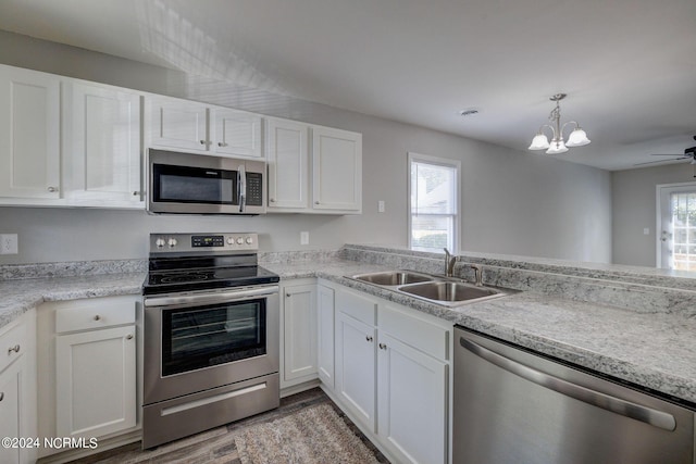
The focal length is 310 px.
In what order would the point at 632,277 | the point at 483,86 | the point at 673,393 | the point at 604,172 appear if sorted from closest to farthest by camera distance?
the point at 673,393 → the point at 632,277 → the point at 483,86 → the point at 604,172

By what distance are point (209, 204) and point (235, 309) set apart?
740mm

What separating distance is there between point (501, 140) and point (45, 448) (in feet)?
17.3

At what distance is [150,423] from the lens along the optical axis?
1.75 m

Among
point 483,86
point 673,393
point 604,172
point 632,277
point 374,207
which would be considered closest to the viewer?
point 673,393

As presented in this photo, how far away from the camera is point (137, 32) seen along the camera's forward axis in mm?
1932

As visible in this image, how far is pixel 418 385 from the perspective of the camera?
4.62 feet

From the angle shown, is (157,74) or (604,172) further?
(604,172)

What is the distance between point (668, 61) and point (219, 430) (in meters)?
3.99

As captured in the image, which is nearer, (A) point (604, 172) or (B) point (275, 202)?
(B) point (275, 202)

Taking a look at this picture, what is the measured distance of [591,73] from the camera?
2438 millimetres

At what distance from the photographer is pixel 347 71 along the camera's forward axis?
2.42m

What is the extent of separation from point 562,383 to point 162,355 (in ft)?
6.25

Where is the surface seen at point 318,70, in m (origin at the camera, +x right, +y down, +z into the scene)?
(-0.23, -1.26, 2.41)

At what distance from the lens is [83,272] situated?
208 cm

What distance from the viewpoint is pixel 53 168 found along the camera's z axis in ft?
5.83

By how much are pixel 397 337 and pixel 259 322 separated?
0.99 meters

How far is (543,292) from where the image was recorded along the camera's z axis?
59.2 inches

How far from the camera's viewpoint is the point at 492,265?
173cm

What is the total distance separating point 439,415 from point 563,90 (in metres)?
2.93

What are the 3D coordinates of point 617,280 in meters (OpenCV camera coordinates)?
(1.12, 0.20, 1.29)

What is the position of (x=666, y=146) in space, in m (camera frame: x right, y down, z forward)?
(4.72, -1.28, 4.61)

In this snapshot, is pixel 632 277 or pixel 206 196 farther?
pixel 206 196
